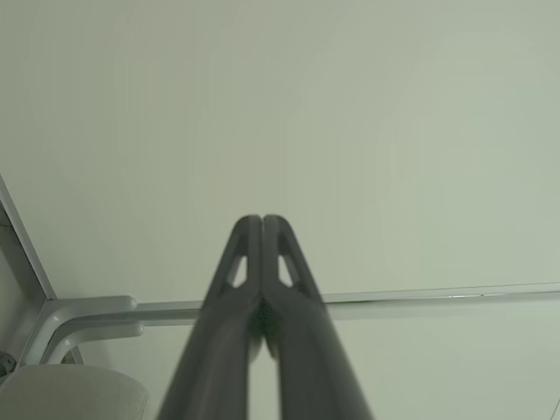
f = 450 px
<question>Find the distance between point (80, 333) and point (391, 15). I need it in inches.</question>
<answer>Approximately 34.3 in</answer>
<question>how far away is point (80, 333) from the camera in this shot
I need it in inches.</question>
<answer>Approximately 37.6 in</answer>
<question>Which would the camera see as farther away: point (260, 32) or point (62, 342)?</question>
<answer>Point (62, 342)</answer>
<question>Point (509, 385) closer than point (391, 15)? Yes or no?</question>
<answer>No</answer>
